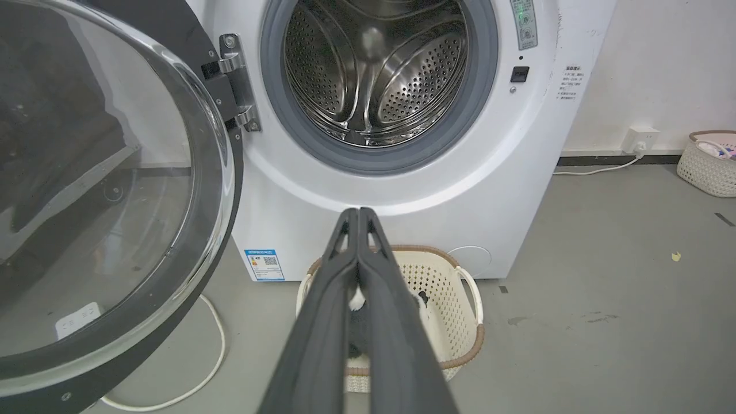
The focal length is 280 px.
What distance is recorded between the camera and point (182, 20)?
29.8 centimetres

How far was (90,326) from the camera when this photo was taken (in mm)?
259

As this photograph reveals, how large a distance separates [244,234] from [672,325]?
0.946 m

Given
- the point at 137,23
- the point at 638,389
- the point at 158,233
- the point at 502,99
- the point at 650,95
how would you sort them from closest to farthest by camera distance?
the point at 137,23
the point at 158,233
the point at 502,99
the point at 638,389
the point at 650,95

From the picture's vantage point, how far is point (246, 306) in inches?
26.08

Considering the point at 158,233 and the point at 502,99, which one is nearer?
the point at 158,233

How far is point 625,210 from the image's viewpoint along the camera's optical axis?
86.7 centimetres

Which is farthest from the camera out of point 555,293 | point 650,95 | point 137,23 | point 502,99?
point 650,95

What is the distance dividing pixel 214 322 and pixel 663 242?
1207mm

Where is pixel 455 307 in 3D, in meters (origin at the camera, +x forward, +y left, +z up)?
(0.532, -0.172, -0.203)

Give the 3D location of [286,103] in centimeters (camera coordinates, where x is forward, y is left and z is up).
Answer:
(43.4, 12.2, 15.1)

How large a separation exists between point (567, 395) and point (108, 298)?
2.331 feet

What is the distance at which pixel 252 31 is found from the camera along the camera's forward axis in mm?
376

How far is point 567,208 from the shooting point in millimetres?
893

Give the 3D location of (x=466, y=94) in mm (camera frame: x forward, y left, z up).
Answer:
(429, -156, 164)

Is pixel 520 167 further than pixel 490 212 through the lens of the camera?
No

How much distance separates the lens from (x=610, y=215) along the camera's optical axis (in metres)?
0.855

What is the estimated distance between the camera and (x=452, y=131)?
1.497 ft

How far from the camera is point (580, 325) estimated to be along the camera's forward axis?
58.9 cm

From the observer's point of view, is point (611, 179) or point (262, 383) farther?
point (611, 179)

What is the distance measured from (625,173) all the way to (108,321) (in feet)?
4.853

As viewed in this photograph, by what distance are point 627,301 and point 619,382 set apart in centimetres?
21.5

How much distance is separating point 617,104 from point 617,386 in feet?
2.987
